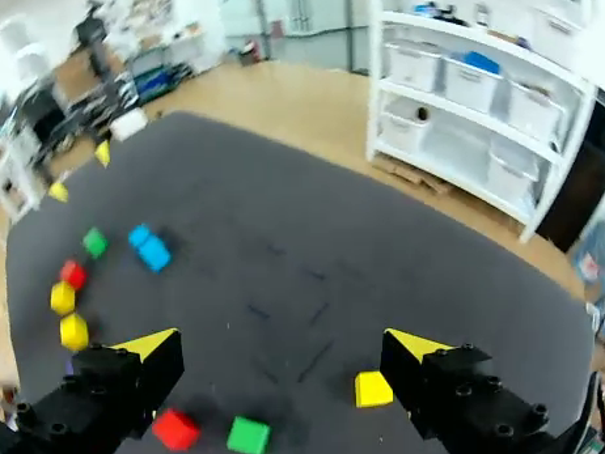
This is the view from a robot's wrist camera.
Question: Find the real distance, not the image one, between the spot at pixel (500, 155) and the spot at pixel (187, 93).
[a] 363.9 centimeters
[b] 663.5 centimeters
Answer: [a]

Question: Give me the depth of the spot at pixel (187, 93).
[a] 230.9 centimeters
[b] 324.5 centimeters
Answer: [b]

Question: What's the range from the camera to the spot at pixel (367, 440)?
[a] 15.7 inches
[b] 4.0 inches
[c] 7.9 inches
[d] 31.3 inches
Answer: [c]

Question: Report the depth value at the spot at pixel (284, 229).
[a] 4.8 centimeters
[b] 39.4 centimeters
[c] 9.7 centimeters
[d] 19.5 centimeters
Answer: [b]

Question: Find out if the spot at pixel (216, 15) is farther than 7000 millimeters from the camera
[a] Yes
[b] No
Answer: [b]

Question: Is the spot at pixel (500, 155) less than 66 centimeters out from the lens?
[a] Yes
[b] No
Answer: [b]

